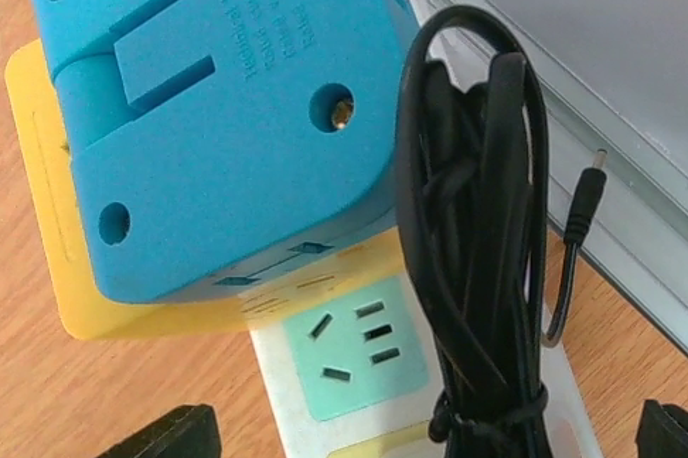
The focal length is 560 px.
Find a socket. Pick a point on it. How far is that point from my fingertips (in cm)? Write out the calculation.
Where the fingertips would meet: at (427, 434), depth ≈ 9.5 cm
Socket: at (357, 347), depth ≈ 14.6 cm
Forward = object depth − fingertip depth = 14.6 − 9.5 = 5.1 cm
Right of the fingertips ≈ -1.8 cm
Down from the fingertips ≈ -0.5 cm
Total distance = √(forward² + right² + down²) = √(5.1² + (-1.8)² + (-0.5)²) = 5.4 cm
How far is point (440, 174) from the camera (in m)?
0.063
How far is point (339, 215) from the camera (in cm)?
6.8
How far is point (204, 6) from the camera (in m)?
0.074
